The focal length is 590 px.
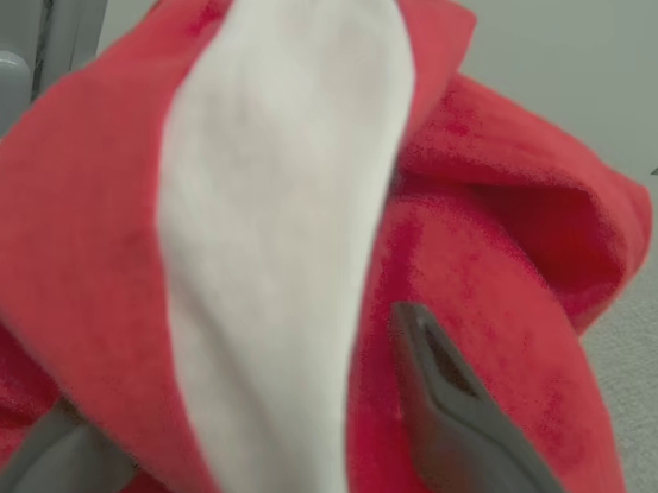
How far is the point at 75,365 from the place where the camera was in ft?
0.25

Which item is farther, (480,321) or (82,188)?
(480,321)

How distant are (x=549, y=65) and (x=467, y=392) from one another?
691 mm

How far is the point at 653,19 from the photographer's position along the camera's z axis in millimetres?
713

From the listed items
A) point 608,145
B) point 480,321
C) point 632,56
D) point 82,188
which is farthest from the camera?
point 608,145

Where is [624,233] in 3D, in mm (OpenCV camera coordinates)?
(52, -2, 110)

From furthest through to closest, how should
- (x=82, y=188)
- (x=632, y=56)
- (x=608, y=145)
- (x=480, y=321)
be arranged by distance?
(x=608, y=145)
(x=632, y=56)
(x=480, y=321)
(x=82, y=188)

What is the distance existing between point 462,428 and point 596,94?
78.9cm

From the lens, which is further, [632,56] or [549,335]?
[632,56]

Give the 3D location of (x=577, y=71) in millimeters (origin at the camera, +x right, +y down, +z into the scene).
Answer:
(288, -204, 726)

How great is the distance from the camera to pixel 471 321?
104 mm

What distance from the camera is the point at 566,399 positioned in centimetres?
10.3

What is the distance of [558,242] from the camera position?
0.379 feet

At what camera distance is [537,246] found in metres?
0.12

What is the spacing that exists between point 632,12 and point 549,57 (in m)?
0.10

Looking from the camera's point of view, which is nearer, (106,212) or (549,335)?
(106,212)

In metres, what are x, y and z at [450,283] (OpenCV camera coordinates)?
(0.021, 0.007, 0.107)

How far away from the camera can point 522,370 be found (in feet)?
0.34

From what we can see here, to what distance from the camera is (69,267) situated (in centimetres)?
7.9

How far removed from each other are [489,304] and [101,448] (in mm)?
68

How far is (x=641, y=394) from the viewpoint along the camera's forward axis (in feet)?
0.75

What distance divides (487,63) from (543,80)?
3.79 inches

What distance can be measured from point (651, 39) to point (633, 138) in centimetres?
17.7
